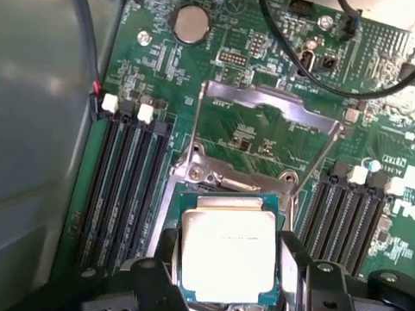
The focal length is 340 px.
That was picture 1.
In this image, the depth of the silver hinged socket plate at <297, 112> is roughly 5.6 in.
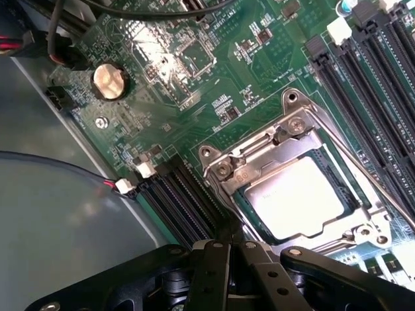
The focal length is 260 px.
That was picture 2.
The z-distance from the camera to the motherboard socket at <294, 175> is 5.5 in.
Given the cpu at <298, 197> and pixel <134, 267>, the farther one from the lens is the cpu at <298, 197>.
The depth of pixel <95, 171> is 6.6 in.
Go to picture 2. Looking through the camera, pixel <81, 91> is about 6.5 in away.
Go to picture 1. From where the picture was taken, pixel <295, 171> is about 7.7 in away.
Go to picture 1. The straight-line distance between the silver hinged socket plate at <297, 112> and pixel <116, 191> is 4.5 in.
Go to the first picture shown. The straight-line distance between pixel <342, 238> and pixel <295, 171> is 1.8 in.
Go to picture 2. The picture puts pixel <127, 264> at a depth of 3.8 in.
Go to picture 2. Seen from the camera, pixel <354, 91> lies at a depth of 4.9 in.
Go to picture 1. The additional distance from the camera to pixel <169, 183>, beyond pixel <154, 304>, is 4.5 in.
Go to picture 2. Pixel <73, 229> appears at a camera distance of 5.3 in.
